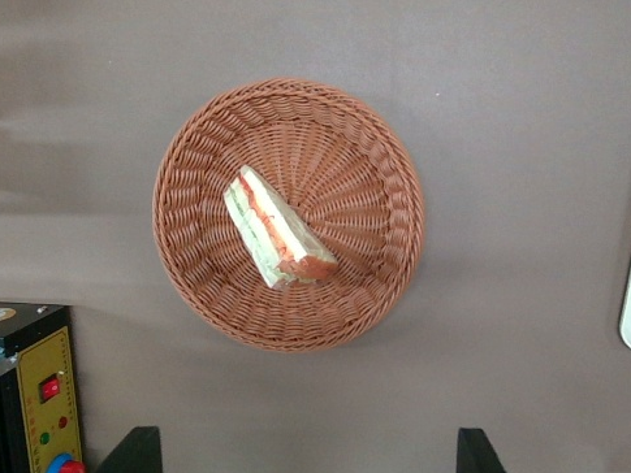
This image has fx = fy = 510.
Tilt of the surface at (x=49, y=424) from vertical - 0°
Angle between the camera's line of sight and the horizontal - 78°
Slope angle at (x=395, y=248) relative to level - 56°
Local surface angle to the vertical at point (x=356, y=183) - 89°
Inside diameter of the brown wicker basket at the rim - 10.8 in
